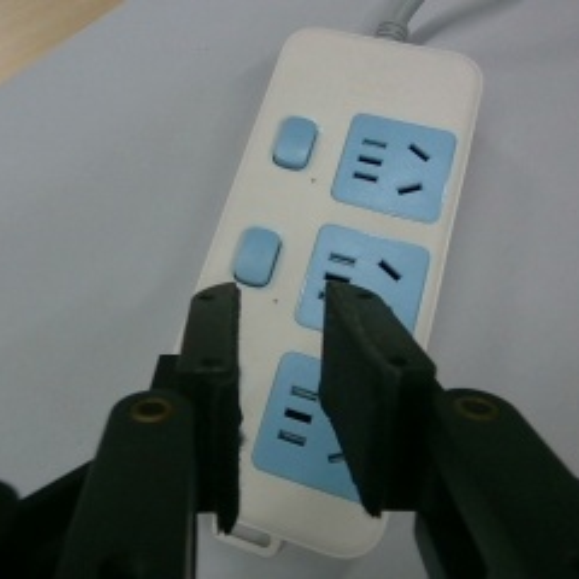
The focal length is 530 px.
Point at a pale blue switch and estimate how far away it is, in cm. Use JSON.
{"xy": [261, 242], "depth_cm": 16.4}
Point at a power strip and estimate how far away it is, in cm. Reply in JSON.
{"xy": [343, 199], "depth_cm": 16.7}
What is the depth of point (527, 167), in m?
0.203
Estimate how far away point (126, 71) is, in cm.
23.1
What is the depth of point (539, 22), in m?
0.226
